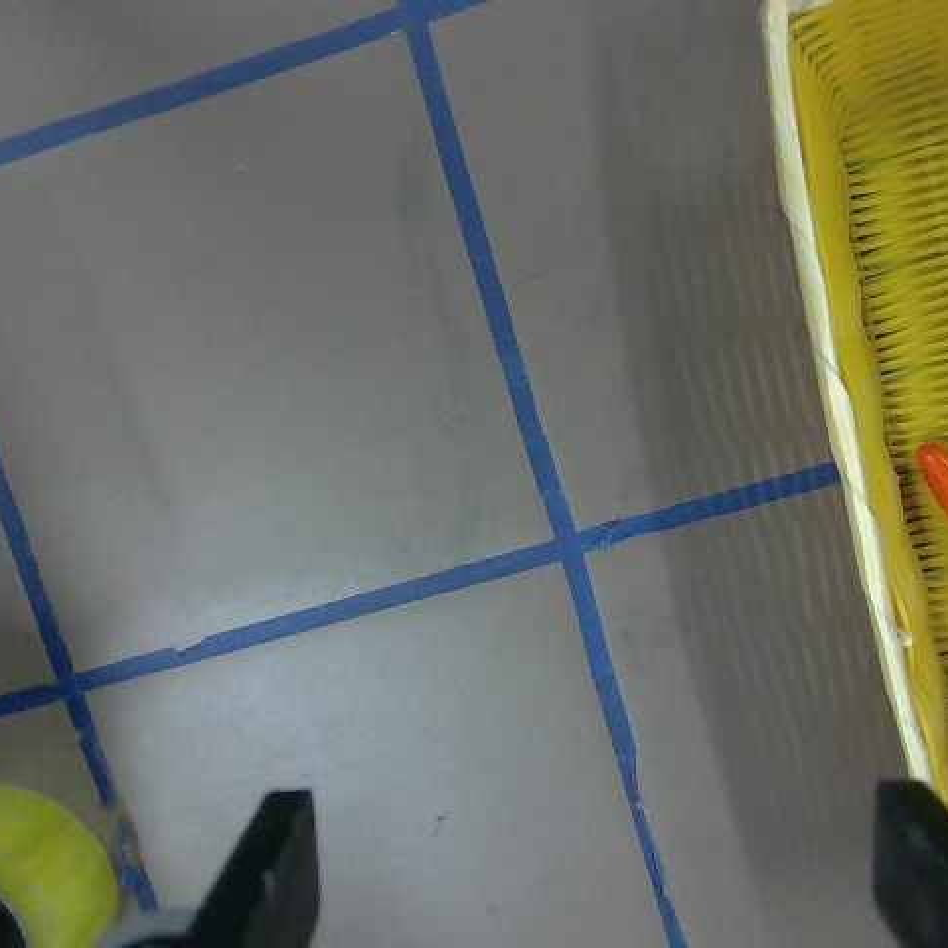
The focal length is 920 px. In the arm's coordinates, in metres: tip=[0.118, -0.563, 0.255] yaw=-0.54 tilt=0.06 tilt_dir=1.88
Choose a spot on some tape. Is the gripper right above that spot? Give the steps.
Tape: pixel (6, 848)
Where the gripper would land: (577, 569)
Gap right in the image ≈ -0.250 m
Gap up in the image ≈ -0.115 m
Image right, in the arm's axes = (cos(yaw), sin(yaw)) = (cos(-0.54), sin(-0.54)) = (0.858, -0.514)
Image up, in the arm's axes = (-sin(yaw), cos(yaw)) = (0.514, 0.858)
Move = gap right × image right + gap up × image up = -0.250 × (0.858, -0.514) + (-0.115) × (0.514, 0.858) = (-0.274, 0.030) m
Target = tip + move = (0.118, -0.563) + (-0.274, 0.030) = (-0.156, -0.533) m
Length of the move = √((-0.274)² + 0.030²) = 0.276 m
Lined up (within 0.02 m)? 0.276 ≥ 0.02, so no
